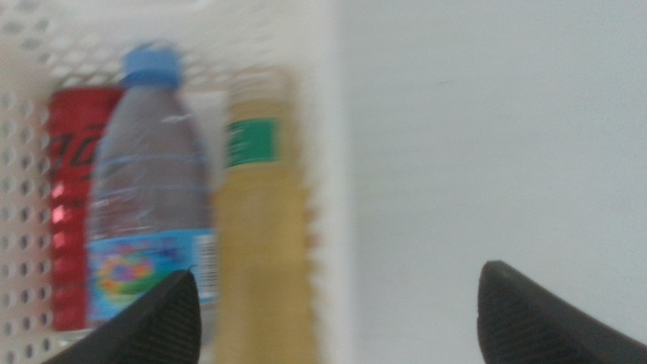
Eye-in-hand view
From the wrist camera, does the red can at pixel column 71, row 203 show up left or right of the gripper? Tell me briefly. Answer: Going by the photo, left.
aligned with the yellow tea bottle at pixel column 264, row 233 within 3.5 centimetres? Answer: No.
How far must the jaws travel forward to reach the level of the red can at pixel column 71, row 203? Tell me briefly. Answer: About 16.2 centimetres.
In the direction the gripper is pointing, how far off is the yellow tea bottle at pixel column 264, row 233? Tell me briefly. Answer: Close to 13.2 centimetres.
